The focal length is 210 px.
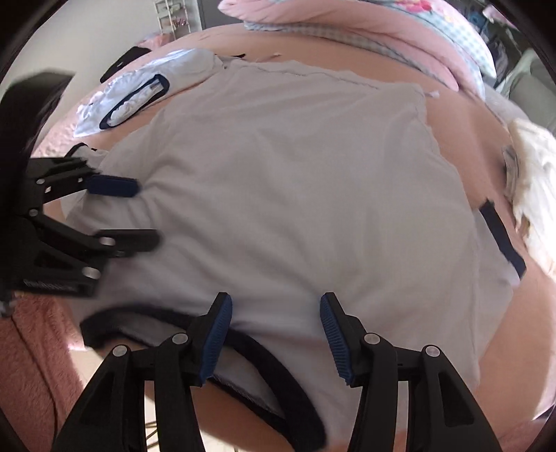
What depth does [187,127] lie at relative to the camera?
7.93 inches

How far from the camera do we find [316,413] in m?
0.09

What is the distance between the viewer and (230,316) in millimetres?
108

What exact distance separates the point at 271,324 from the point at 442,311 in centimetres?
11.8

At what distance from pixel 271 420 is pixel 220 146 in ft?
0.71

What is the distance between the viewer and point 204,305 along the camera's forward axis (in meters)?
0.12

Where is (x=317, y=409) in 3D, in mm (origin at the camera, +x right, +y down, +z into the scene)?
(22, 94, 91)

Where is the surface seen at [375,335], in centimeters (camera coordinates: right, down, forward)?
(4.0, 3.9, 7.5)

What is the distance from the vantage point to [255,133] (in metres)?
0.19

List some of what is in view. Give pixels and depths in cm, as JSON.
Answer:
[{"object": "neckline", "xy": [264, 351], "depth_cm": 10.8}]

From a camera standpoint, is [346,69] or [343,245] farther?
[346,69]

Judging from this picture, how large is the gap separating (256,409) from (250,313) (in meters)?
0.06

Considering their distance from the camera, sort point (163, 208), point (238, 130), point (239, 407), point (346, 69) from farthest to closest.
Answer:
point (346, 69), point (238, 130), point (163, 208), point (239, 407)

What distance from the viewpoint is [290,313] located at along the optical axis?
0.12m

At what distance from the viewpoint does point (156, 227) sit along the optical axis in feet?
0.47

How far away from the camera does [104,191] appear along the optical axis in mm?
143

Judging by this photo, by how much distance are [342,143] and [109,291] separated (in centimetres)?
23.6

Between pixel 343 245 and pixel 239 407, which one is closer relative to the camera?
pixel 239 407
